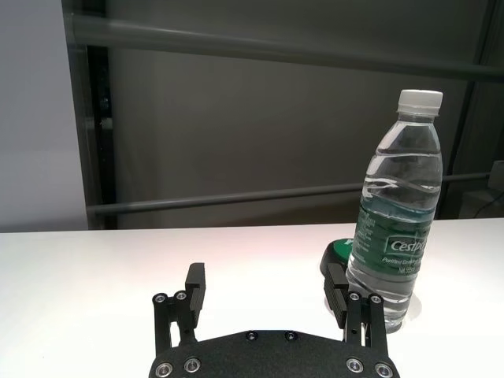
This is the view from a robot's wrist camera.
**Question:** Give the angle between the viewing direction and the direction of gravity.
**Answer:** 72 deg

